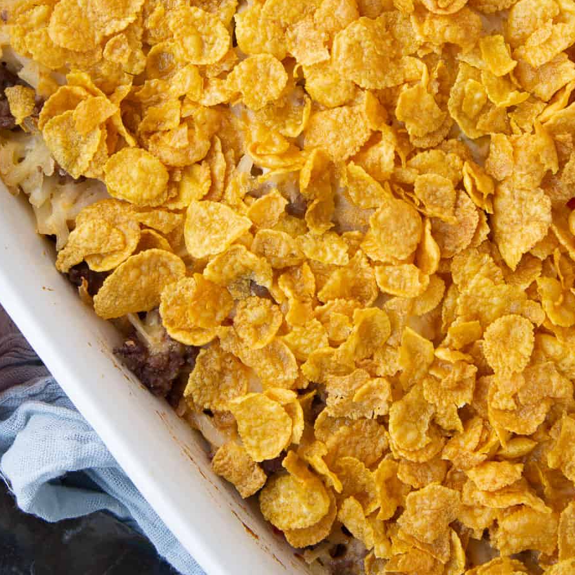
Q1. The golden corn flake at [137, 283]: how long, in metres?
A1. About 0.026m.

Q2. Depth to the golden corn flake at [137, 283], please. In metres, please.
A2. About 0.452m.

